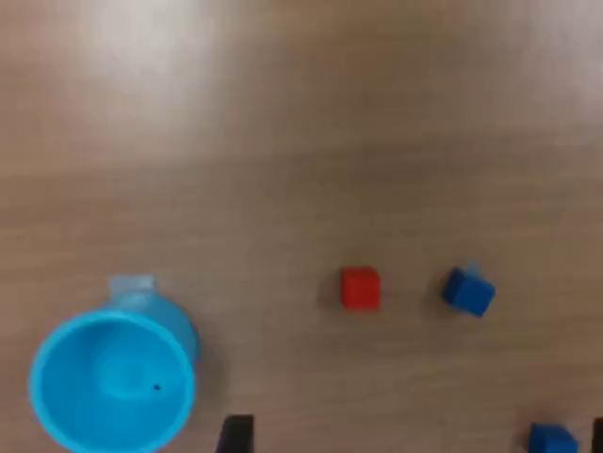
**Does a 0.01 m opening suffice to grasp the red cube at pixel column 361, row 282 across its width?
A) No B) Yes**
A)

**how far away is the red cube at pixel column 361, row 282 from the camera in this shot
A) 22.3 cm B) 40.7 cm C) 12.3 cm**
B)

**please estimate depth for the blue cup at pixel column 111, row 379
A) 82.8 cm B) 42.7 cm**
B)

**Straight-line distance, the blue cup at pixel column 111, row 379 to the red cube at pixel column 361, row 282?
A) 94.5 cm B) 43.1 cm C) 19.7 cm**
C)

